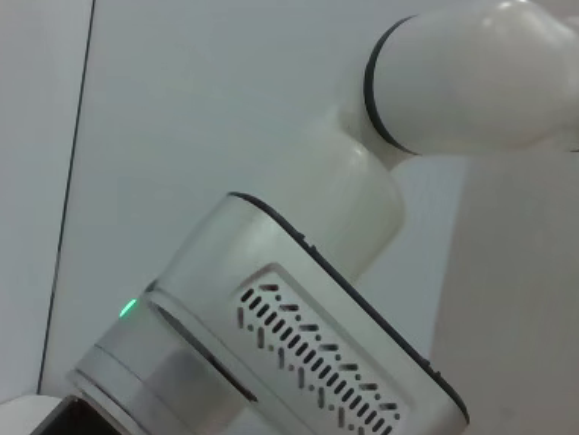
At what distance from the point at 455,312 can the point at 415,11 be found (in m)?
1.14

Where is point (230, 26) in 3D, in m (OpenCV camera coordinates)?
(-0.059, -0.187, 0.916)

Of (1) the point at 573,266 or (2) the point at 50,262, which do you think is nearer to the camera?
(2) the point at 50,262

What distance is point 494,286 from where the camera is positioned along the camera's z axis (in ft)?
6.44

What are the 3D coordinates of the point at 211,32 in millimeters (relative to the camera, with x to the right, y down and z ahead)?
(-77, -182, 917)

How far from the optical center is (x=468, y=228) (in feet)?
6.40

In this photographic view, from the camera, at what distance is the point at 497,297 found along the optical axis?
196.5 cm

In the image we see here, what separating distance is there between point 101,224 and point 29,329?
0.13 meters

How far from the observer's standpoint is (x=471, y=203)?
76.66 inches

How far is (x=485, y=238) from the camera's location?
6.420 feet

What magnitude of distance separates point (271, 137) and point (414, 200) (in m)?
0.15

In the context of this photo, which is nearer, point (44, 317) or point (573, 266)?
point (44, 317)

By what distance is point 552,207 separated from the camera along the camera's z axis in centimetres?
195.9

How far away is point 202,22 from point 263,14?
6.0 centimetres

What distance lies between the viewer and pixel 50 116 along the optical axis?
868 millimetres

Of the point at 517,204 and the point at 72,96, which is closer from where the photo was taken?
the point at 72,96

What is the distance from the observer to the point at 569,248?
196.4cm

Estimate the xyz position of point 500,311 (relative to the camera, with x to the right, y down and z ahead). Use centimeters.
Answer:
(43.7, 19.6, 196.6)

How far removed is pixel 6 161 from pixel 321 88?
0.31 m

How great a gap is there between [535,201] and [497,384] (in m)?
0.39

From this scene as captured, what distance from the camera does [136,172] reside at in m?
0.93
